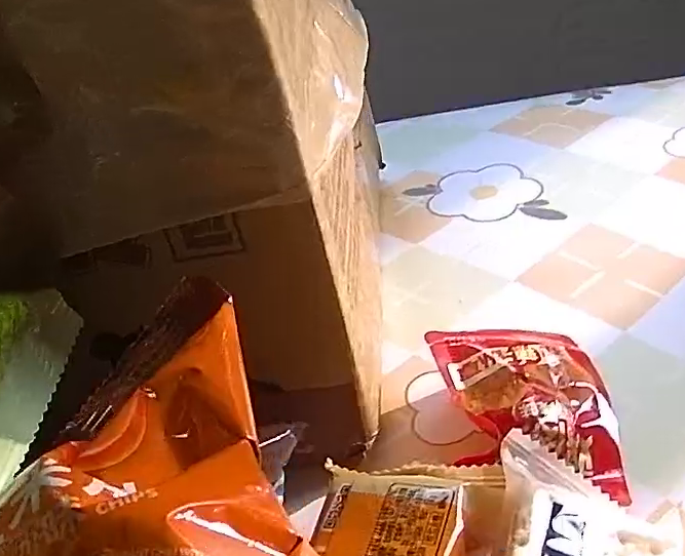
Query: Tell me the distance from the viewpoint to pixel 149,22.
1: 2 inches 2: 3 inches 3: 1 inch 4: 6 inches
Result: 4
Query: I want to know how far pixel 311,327 is from the camera.
1: 18 inches 2: 8 inches 3: 37 inches
Result: 2
Query: From where this photo was taken, how far away is pixel 477,91?
1: 86 inches 2: 61 inches
Result: 2
Query: How far into the scene is pixel 415,474, counting from the camera?
1: 2 inches 2: 8 inches 3: 4 inches
Result: 2
